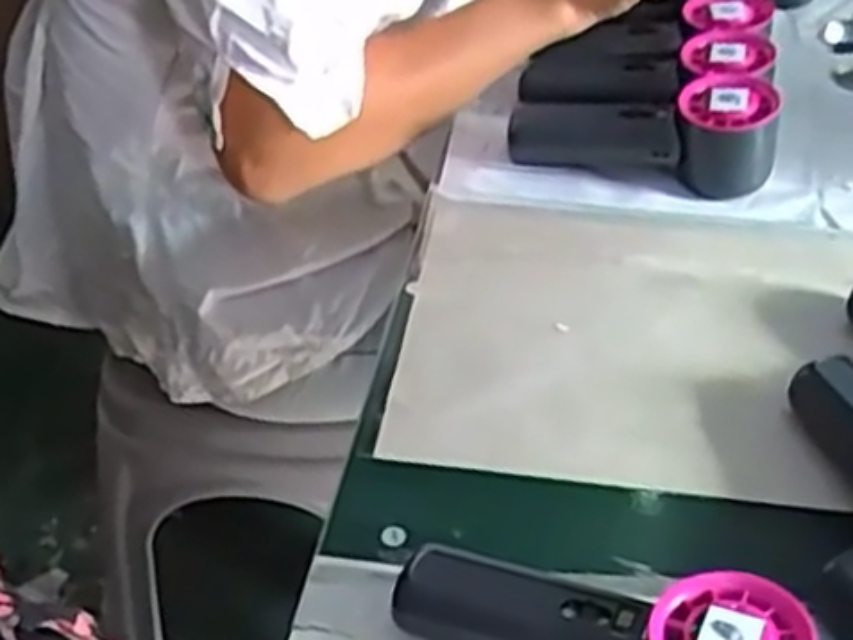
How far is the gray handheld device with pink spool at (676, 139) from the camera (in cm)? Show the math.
Opposite edges: (507, 138), (776, 138)
Actual size ≈ 16.1 cm
Apparent size = 776 − 507 = 269 px
Focal length ≈ 1180 px
Depth = focal length × actual size / apparent size = 1180 × 16.1 / 269 = 70.6 cm
